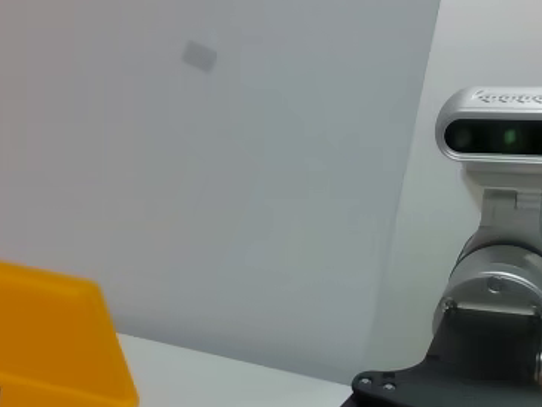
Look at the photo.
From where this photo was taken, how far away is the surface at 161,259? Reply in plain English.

The camera is 0.839 meters from the surface at 161,259.

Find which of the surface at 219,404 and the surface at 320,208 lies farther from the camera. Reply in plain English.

The surface at 320,208 is further.

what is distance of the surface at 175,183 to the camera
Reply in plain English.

Roughly 0.832 meters.

